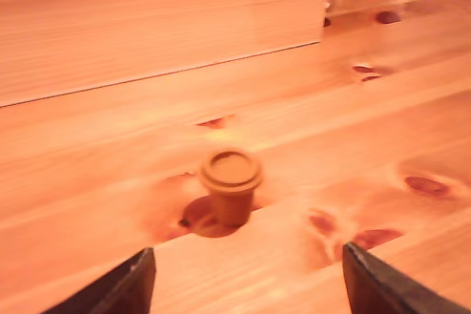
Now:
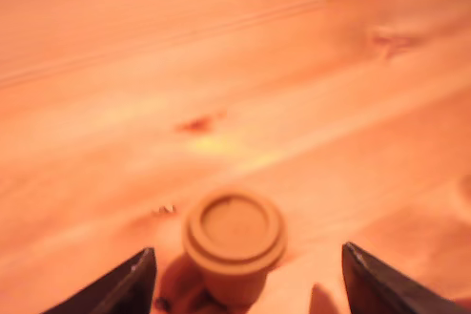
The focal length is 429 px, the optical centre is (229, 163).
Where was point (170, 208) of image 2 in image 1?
[191, 173]
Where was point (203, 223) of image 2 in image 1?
[211, 165]
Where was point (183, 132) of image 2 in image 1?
[203, 127]
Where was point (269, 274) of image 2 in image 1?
[254, 211]
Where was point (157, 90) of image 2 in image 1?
[186, 99]
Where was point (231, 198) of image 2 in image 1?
[229, 153]
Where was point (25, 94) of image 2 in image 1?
[91, 98]
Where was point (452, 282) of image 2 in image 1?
[376, 220]
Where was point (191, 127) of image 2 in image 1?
[208, 124]
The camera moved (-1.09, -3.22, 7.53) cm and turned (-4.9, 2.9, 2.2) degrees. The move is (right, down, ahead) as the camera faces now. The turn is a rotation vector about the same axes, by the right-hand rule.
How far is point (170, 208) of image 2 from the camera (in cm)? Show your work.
Match in image 1: (191, 173)
Lens distortion: small
With the camera's turn undone = (191, 173) rotated by (4.9, -2.9, -2.2) degrees = (169, 138)
Shift in y = 138 − 208 = -70 px
Pixels from centre = 138 − 163 = -25 px
Depth = (focal length × move down − pixels from centre × move ahead) ÷ shift = (429 × (-3.22) − (-25) × 7.53) ÷ (-70) = (-1381.38 − (-188.25)) ÷ (-70) = -1193.13 ÷ (-70) = 17.0 cm
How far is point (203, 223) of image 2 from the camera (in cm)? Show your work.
Match in image 1: (211, 165)
Lens distortion: small
With the camera's turn undone = (211, 165) rotated by (4.9, -2.9, -2.2) degrees = (188, 129)
Shift in y = 129 − 223 = -94 px
Pixels from centre = 129 − 163 = -34 px
Depth = (focal length × move down − pixels from centre × move ahead) ÷ shift = (429 × (-3.22) − (-34) × 7.53) ÷ (-94) = (-1381.38 − (-256.02)) ÷ (-94) = -1125.36 ÷ (-94) = 12.0 cm
